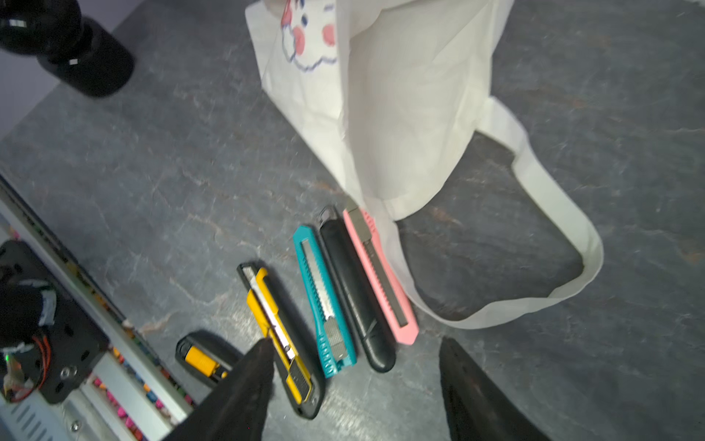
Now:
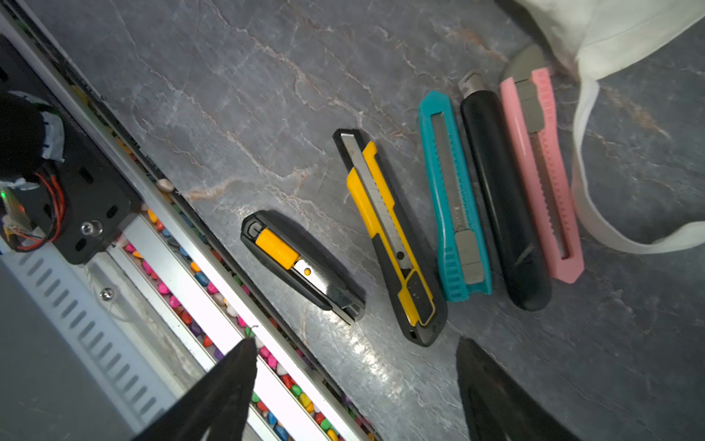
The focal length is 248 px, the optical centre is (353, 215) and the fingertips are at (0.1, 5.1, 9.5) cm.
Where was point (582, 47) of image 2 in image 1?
[388, 200]
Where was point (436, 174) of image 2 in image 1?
[308, 282]
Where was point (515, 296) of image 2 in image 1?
[373, 363]
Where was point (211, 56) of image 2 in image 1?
[159, 228]
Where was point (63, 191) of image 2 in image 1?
[50, 346]
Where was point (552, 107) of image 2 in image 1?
[373, 223]
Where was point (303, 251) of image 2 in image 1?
[220, 359]
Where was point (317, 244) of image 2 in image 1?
[234, 351]
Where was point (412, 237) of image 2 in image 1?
[294, 333]
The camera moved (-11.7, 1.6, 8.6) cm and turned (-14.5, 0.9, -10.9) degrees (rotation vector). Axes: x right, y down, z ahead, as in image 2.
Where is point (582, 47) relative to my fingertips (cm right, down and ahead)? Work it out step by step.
Match in image 1: (388, 200)
Lens distortion: small
With the camera's turn undone = (388, 200) rotated by (14.5, -0.9, 10.9) degrees = (394, 142)
Disparity in x = 394 − 582 = -188 px
Pixels from centre = 394 − 353 = 41 px
Depth = (focal length × move right − pixels from centre × move ahead) / disparity = (248 × (-11.7) − 41 × 8.6) / (-188) = (-2901.6 − 352.6) / (-188) = -3254.2 / (-188) = 17.3 cm
Right of the camera ≈ 16.1 cm
Down from the camera ≈ -10.9 cm
From the fingertips = (right, down, depth) − fingertips = (16.1, -10.9, 17.3) − (0.1, 5.1, 9.5) = (16.0, -16.0, 7.8) cm
Between the fingers? no
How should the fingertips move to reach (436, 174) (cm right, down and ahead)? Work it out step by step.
Match in image 1: (308, 282)
Lens distortion: small
With the camera's turn undone = (308, 282) rotated by (14.5, -0.9, 10.9) degrees = (300, 208)
Disparity in x = 300 − 436 = -136 px
Pixels from centre = 300 − 353 = -53 px
Depth = (focal length × move right − pixels from centre × move ahead) / disparity = (248 × (-11.7) − (-53) × 8.6) / (-136) = (-2901.6 − (-455.8)) / (-136) = -2445.8 / (-136) = 18.0 cm
Right of the camera ≈ 6.0 cm
Down from the camera ≈ -2.7 cm
From the fingertips = (right, down, depth) − fingertips = (6.0, -2.7, 18.0) − (0.1, 5.1, 9.5) = (5.9, -7.8, 8.5) cm
Between the fingers? no
